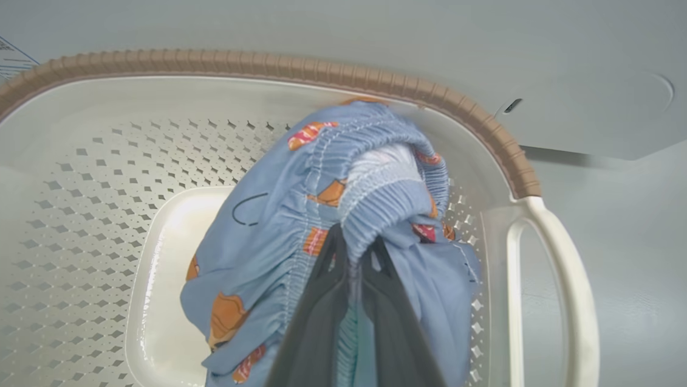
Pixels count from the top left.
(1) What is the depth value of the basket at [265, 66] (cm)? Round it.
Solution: Around 15 cm.
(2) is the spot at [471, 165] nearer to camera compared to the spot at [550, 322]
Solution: Yes.
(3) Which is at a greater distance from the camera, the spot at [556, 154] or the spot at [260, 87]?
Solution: The spot at [556, 154].
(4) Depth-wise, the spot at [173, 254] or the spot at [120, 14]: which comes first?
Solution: The spot at [120, 14].
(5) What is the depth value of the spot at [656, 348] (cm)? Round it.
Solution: Around 25 cm.
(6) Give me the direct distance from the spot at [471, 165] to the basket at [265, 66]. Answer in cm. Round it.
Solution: Around 12 cm.
